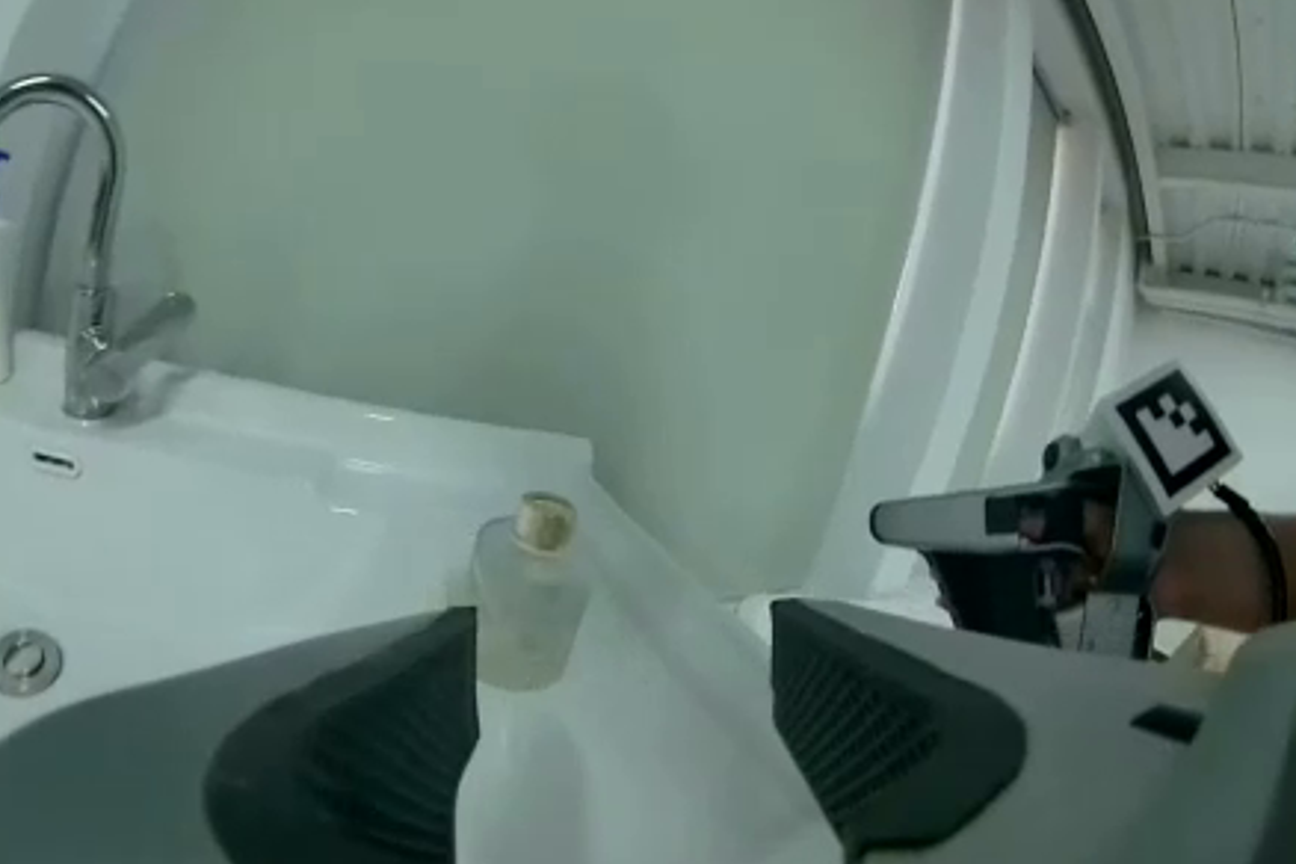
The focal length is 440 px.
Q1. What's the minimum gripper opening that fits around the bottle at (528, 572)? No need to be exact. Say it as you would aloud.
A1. six centimetres

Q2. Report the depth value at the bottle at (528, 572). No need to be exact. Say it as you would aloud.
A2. twenty-one centimetres

